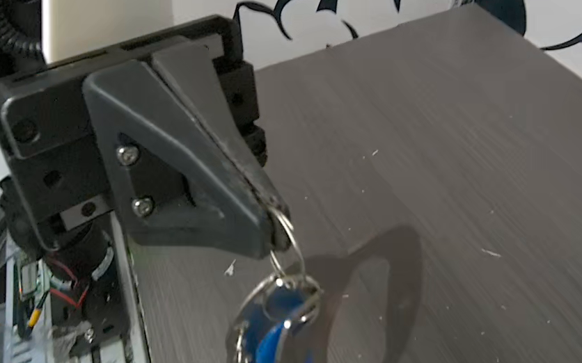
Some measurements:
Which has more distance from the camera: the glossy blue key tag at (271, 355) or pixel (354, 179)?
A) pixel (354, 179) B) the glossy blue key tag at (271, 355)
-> A) pixel (354, 179)
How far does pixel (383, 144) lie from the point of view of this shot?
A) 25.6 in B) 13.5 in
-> A) 25.6 in
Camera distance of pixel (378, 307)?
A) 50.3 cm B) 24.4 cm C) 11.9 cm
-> A) 50.3 cm
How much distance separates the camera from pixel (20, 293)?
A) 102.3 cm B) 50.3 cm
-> B) 50.3 cm
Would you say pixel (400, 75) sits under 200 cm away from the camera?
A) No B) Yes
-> B) Yes
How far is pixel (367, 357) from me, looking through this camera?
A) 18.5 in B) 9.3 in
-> A) 18.5 in
